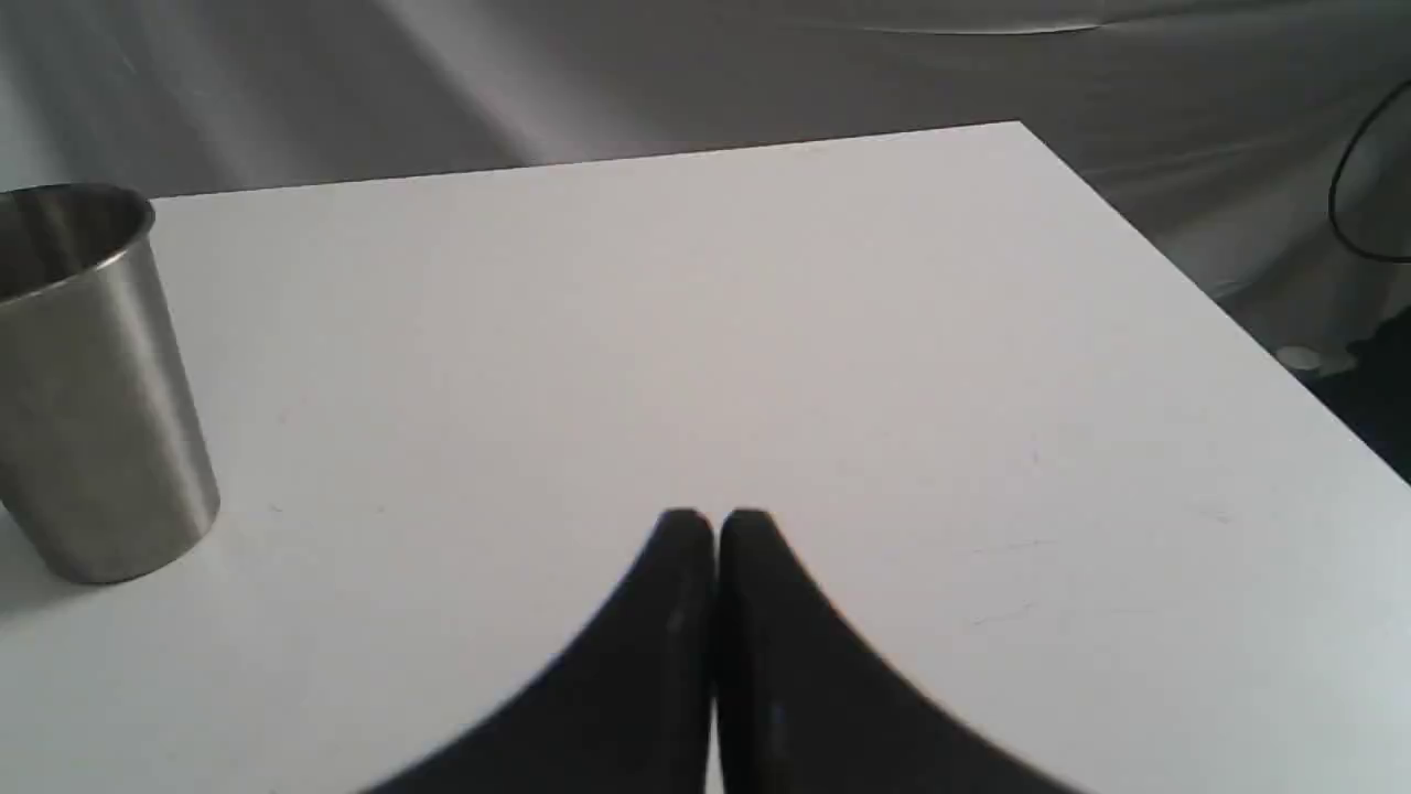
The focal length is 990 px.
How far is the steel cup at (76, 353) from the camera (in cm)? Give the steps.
True span ≈ 14.2 cm
Edge pixels: (38, 187), (128, 579)
Span in the image = √((128 − 38)² + (579 − 187)²) = 402 px
Depth = focal length × true span ÷ span in the image = 990 × 14.2 ÷ 402 = 35.0 cm
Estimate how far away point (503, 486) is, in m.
0.396
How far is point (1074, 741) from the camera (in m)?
0.302
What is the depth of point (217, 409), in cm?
43.7
